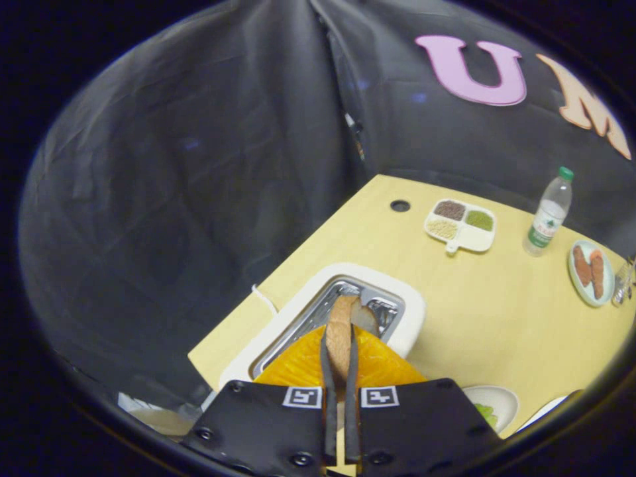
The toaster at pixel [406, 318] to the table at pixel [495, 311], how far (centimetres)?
25.0 centimetres

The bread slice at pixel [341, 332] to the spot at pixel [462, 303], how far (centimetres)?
28.3 centimetres

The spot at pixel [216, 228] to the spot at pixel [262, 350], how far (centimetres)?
51.6 centimetres

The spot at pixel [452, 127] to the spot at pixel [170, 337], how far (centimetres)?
118.0 centimetres

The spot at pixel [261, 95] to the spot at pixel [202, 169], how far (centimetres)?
28.8 centimetres

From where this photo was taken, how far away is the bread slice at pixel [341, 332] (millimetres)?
121 millimetres

